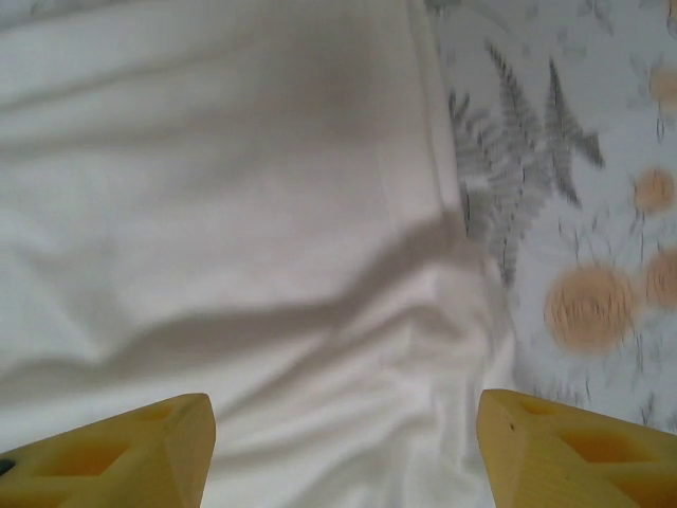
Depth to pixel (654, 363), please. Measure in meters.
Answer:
The depth is 0.183 meters.
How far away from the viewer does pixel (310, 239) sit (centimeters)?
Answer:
About 16.9 centimeters from the camera.
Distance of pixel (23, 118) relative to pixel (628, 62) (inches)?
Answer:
Looks like 9.6 inches.
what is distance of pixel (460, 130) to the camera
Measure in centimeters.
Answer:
Around 16.8 centimeters.
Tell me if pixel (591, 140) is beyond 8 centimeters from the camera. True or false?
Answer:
True
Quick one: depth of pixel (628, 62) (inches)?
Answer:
Approximately 6.6 inches.
